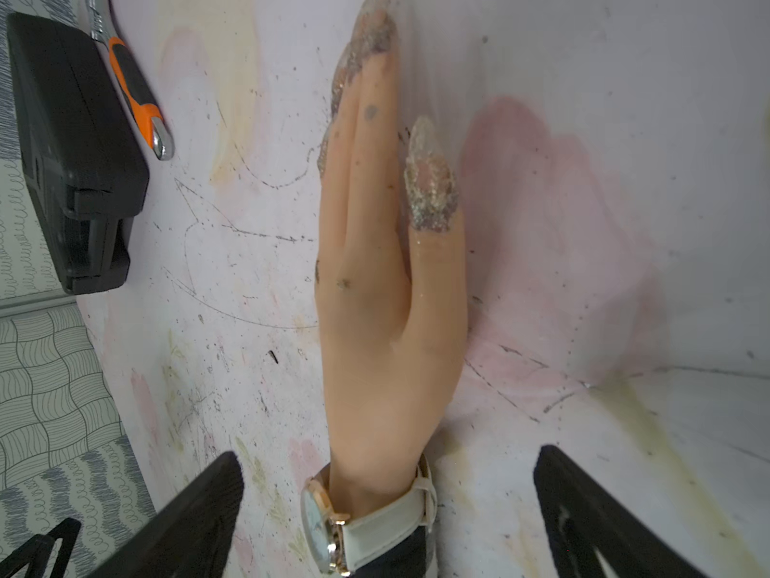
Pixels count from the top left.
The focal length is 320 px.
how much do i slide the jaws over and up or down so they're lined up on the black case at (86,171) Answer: left by 26.7 cm and up by 4.2 cm
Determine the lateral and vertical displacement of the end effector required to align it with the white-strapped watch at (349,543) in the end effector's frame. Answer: left by 1.4 cm and down by 4.7 cm
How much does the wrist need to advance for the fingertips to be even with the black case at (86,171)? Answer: 23.3 cm
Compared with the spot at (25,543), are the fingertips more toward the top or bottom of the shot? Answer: top
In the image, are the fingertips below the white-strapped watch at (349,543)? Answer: no
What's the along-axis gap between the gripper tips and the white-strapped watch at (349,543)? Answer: 0.5 cm
